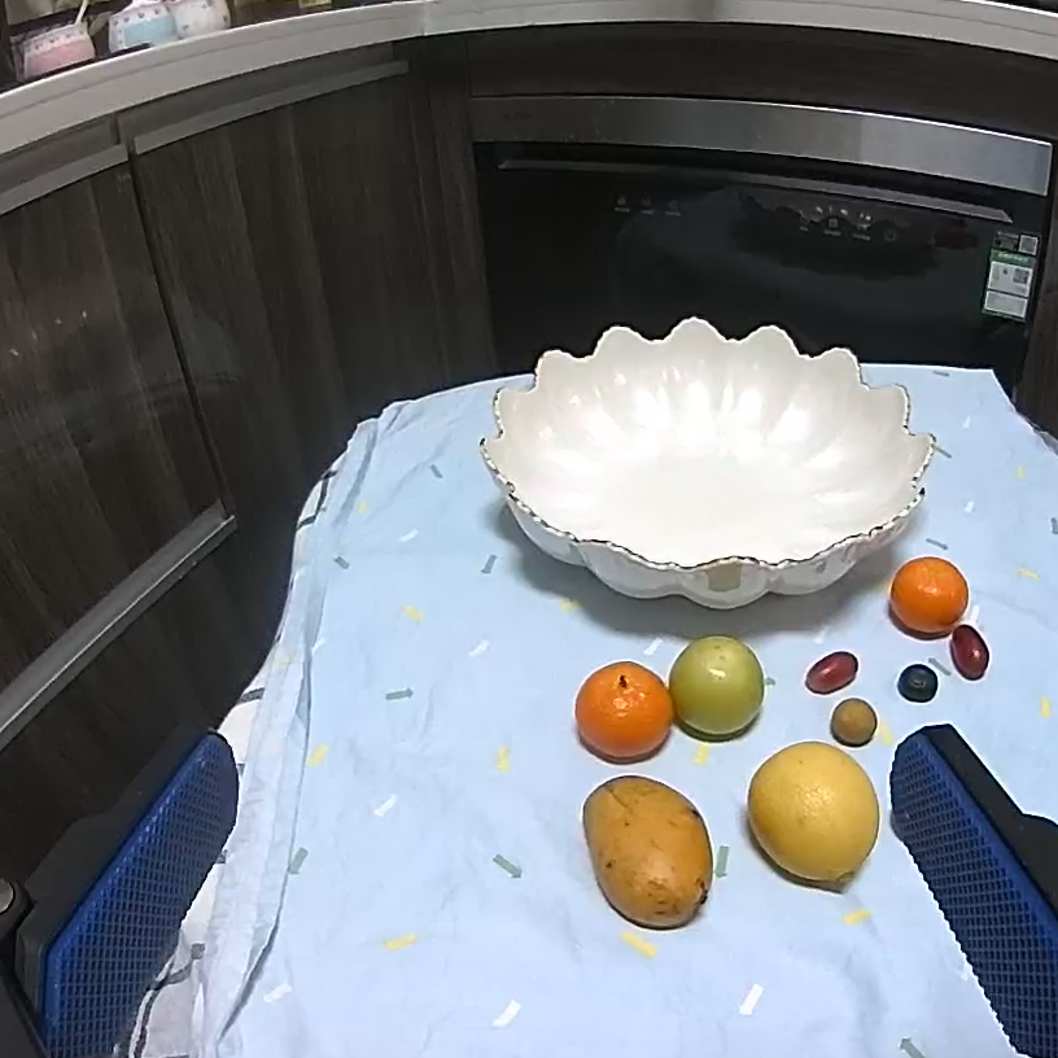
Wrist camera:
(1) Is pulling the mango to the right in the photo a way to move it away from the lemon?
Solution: no
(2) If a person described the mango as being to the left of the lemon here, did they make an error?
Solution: no
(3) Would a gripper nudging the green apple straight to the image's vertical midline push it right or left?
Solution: left
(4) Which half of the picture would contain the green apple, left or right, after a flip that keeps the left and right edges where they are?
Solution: right
